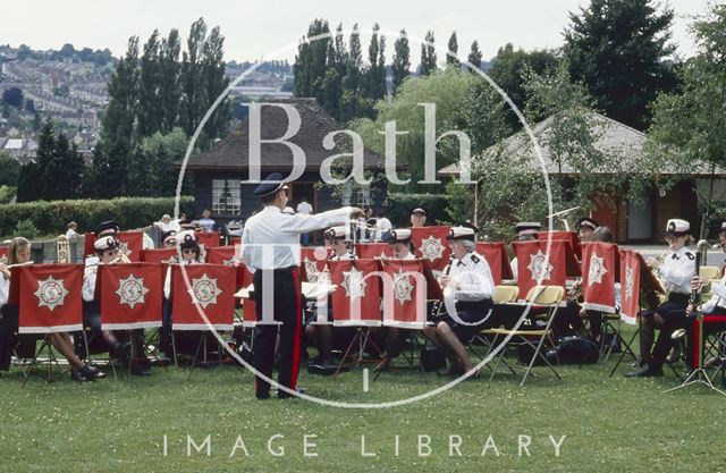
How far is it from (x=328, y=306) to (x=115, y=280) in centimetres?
252

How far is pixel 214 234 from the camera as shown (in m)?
23.2

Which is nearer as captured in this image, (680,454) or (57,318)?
(680,454)

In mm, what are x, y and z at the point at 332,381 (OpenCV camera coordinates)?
(-323, 1559, 13031)

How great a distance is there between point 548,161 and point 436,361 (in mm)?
22219

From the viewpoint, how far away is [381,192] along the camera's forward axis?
49031 mm

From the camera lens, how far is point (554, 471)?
8.75m

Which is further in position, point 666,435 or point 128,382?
point 128,382

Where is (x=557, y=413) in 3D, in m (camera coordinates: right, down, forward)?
(1.77, 1.61, 11.06)

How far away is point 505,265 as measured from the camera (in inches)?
642

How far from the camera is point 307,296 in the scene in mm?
13555

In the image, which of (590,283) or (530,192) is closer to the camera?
(590,283)

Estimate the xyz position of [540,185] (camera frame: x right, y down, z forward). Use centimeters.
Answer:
(426, -123, 2914)

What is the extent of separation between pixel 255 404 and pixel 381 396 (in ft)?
4.17

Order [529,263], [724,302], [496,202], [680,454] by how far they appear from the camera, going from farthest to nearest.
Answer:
[496,202], [529,263], [724,302], [680,454]

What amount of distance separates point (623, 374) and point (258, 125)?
39860 mm

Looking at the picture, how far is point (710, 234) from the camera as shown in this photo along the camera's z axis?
46562 millimetres

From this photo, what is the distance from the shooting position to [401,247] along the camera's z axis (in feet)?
46.7

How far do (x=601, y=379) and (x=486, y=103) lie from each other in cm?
1989

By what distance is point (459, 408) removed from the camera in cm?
1134

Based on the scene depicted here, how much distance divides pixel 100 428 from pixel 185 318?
3.69 m

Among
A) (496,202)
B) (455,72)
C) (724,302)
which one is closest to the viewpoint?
(724,302)

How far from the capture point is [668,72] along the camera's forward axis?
56938 millimetres
